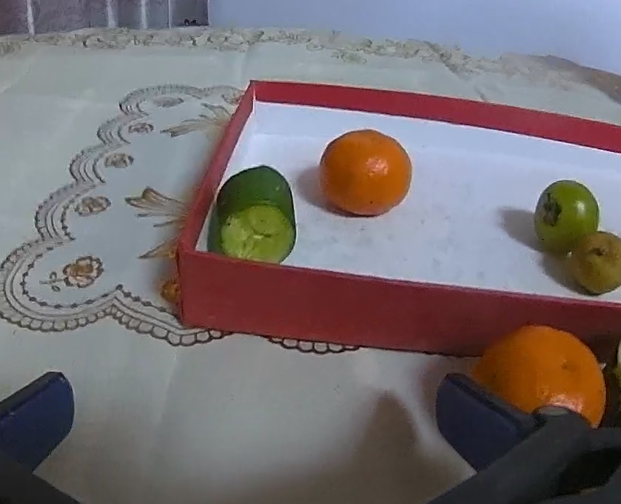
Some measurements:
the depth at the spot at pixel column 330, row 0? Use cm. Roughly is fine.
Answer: Roughly 115 centimetres
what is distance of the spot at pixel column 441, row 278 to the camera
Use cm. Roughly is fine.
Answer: Roughly 23 centimetres
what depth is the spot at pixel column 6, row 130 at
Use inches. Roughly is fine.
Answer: Roughly 13 inches
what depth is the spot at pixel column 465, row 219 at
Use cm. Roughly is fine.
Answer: Roughly 28 centimetres
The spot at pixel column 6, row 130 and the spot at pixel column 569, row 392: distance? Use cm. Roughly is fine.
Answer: Roughly 36 centimetres
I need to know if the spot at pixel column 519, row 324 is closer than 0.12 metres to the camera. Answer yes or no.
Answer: No
